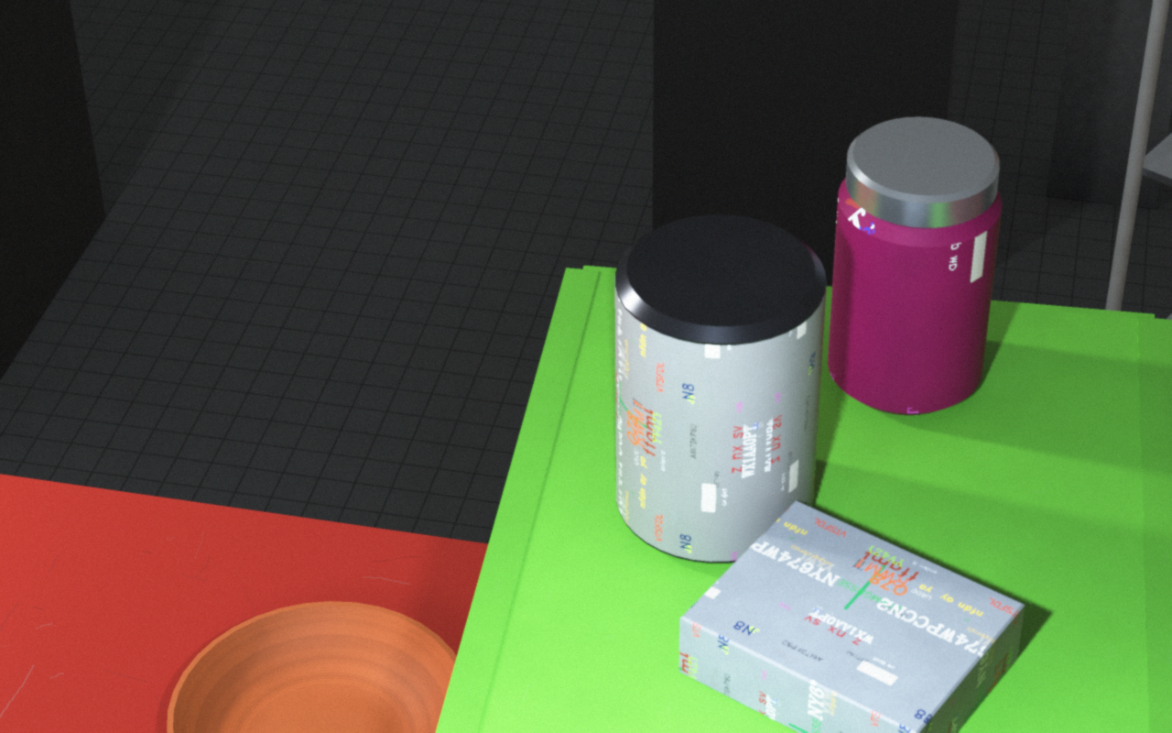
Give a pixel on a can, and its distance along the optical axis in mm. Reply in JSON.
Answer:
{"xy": [716, 383], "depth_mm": 825}

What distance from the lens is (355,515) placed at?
2.570 metres

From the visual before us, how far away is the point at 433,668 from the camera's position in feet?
4.014

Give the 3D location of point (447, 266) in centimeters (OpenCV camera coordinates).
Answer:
(-16.8, -12.2, 291.8)

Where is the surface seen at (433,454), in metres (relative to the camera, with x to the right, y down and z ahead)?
(-0.168, 0.096, 2.647)

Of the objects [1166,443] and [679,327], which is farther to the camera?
[1166,443]

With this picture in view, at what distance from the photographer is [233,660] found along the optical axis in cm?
123.0

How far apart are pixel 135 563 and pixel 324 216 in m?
1.714

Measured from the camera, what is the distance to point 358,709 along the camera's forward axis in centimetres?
122.4

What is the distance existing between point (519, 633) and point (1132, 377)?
0.281 metres

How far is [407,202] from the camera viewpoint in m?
3.025

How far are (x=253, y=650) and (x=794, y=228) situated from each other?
1.647 m

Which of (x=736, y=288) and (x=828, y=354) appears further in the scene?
(x=828, y=354)

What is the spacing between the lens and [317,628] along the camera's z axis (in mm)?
1247

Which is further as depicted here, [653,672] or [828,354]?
[828,354]

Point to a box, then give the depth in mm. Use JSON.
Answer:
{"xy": [848, 632], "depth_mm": 816}

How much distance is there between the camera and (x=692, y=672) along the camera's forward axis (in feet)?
2.742

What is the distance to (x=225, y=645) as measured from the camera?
1.229 m

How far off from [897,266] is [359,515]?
5.648 ft
